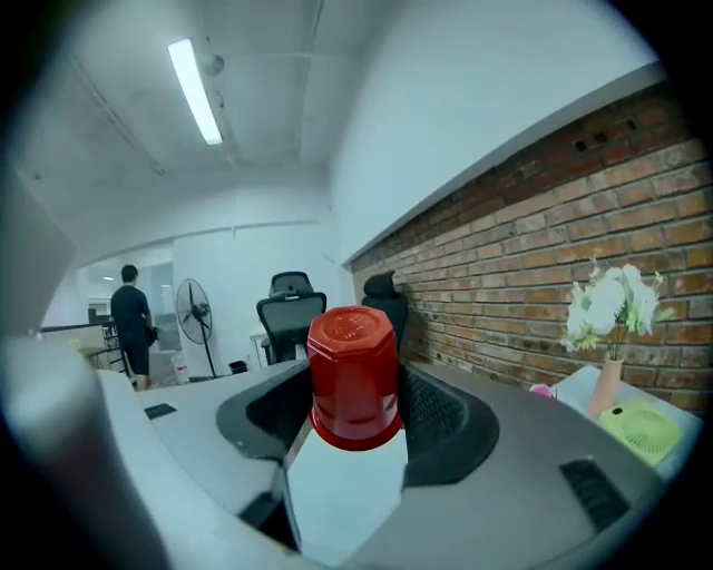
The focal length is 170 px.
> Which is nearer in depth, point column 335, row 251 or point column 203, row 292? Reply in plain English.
Looks like point column 203, row 292.
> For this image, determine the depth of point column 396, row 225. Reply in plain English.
The depth is 1.01 meters.
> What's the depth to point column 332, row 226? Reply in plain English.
The camera is 2.46 meters from point column 332, row 226.
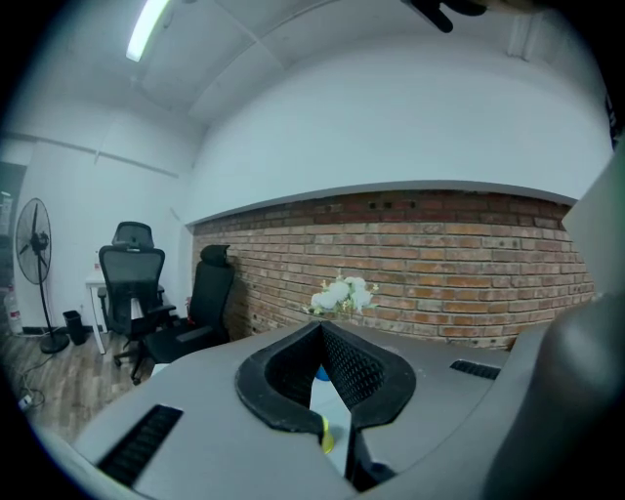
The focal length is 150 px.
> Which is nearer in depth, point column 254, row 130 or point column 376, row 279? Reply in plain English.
Looks like point column 376, row 279.
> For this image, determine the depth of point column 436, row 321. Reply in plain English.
The depth is 0.53 meters.
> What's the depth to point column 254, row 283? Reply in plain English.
The camera is 1.06 meters from point column 254, row 283.
